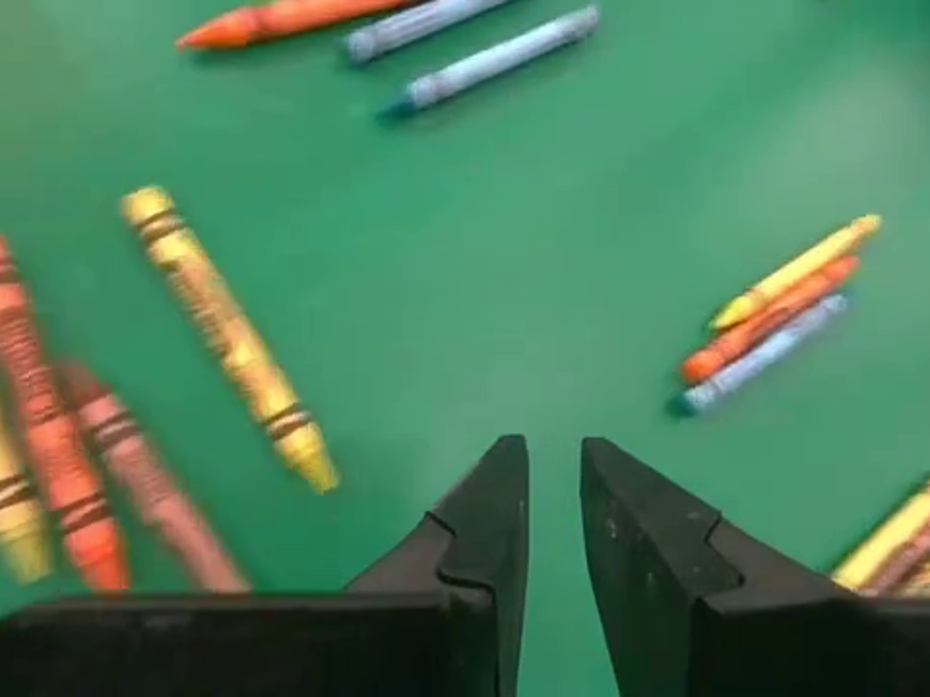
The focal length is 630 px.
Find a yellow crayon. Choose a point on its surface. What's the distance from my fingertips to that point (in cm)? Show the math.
Where the fingertips would meet: at (557, 464), depth ~ 11.0 cm
Yellow crayon: at (173, 248), depth ~ 16.2 cm
Ahead = object depth - fingertip depth = 16.2 - 11.0 = 5.2 cm
Right of the fingertips ~ -9.5 cm
Down from the fingertips ~ -4.7 cm
Total distance = sqrt(ahead**2 + right**2 + down**2) = sqrt(5.2**2 + (-9.5)**2 + (-4.7)**2) = 11.8 cm
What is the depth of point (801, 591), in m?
0.06
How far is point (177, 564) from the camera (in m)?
0.15
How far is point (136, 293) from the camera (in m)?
0.16
